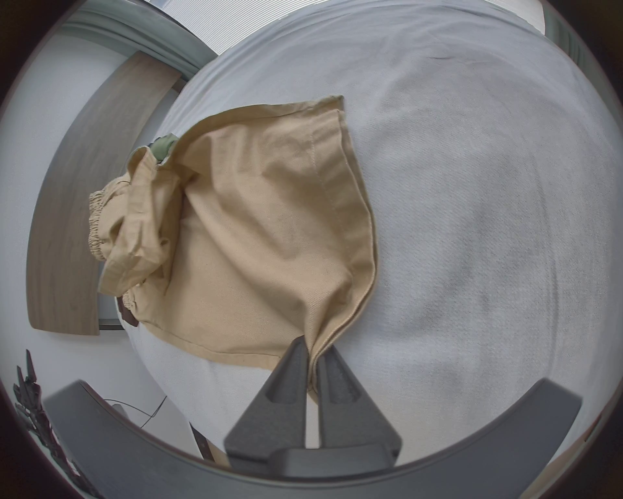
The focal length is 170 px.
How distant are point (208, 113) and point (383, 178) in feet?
1.222

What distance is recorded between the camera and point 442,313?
72 mm

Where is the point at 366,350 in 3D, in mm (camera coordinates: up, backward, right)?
(-58, -86, 32)

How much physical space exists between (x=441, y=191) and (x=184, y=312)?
9.36 inches

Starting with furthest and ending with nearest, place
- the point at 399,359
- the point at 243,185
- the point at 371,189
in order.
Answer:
the point at 243,185, the point at 371,189, the point at 399,359

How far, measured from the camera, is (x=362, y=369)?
83mm

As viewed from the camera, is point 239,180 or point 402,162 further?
point 239,180

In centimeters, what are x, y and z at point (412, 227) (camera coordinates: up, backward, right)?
(1.2, -8.5, 5.7)

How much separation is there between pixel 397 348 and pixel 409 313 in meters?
0.021

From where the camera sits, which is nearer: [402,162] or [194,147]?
[402,162]

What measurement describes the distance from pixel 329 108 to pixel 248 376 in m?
0.230

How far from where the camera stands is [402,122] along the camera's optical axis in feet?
0.305

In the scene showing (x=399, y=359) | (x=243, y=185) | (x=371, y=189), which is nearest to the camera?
(x=399, y=359)

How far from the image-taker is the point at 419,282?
8.0 cm

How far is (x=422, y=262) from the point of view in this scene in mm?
80

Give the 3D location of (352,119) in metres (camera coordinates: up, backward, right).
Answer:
(0.103, -0.111, 0.033)

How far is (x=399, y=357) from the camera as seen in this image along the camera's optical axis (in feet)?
0.252

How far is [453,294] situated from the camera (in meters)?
0.070

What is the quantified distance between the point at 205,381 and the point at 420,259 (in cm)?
22.9

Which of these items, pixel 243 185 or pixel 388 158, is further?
pixel 243 185

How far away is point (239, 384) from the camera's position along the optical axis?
119mm

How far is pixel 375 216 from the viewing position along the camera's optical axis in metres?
0.094

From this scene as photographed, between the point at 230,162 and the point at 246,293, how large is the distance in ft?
0.359
